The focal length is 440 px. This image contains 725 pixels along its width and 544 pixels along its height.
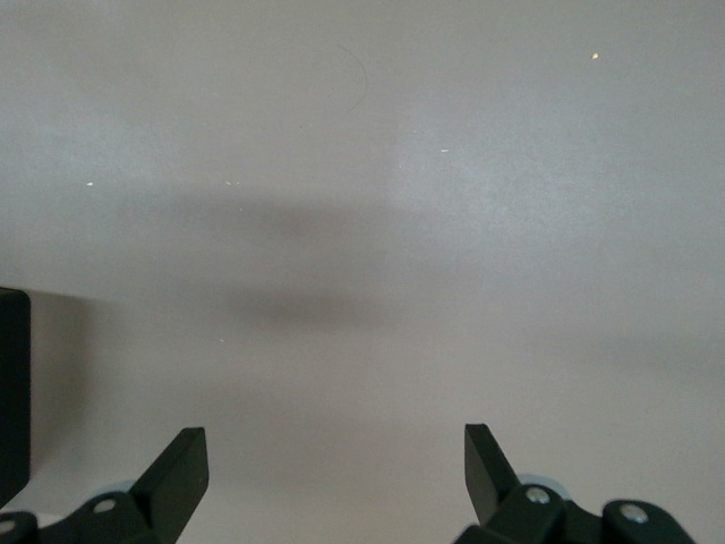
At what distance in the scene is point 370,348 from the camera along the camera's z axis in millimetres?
427

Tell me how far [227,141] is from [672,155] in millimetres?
398

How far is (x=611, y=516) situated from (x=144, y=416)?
47.1 centimetres

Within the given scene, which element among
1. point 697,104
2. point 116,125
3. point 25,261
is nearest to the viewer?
point 697,104

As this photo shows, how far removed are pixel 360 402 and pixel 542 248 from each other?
0.23 meters

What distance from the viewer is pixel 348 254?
41.4cm

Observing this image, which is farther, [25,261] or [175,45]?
[25,261]

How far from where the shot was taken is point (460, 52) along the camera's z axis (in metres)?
0.38

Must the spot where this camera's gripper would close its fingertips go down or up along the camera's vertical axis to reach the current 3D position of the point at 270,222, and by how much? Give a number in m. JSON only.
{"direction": "up", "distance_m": 0.108}

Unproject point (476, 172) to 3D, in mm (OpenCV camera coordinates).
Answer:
(100, -91, 394)

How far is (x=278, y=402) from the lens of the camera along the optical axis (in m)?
0.44

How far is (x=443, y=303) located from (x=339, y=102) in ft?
0.68

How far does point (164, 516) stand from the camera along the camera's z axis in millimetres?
118

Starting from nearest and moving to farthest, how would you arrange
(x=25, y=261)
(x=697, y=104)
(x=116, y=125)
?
1. (x=697, y=104)
2. (x=116, y=125)
3. (x=25, y=261)

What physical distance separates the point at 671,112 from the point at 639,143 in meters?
0.04

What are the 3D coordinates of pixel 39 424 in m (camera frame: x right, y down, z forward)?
(-0.352, 0.162, 0.468)

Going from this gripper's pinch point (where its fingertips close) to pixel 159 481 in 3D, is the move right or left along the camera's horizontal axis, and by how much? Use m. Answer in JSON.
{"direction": "left", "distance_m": 0.044}

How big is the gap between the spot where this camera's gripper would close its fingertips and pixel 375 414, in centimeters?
28.5

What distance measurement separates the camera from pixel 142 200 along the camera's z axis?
42.1 cm

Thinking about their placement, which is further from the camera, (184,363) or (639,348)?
(184,363)

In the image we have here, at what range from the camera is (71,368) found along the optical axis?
45.5 centimetres

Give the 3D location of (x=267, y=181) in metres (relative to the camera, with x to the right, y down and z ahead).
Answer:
(-0.091, -0.086, 0.409)

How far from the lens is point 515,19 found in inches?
14.63

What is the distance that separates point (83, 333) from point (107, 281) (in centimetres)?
6.3

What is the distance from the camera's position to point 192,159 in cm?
41.1

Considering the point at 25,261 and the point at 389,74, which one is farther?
the point at 25,261

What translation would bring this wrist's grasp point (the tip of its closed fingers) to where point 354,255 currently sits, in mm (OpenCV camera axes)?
(0, -77, 250)
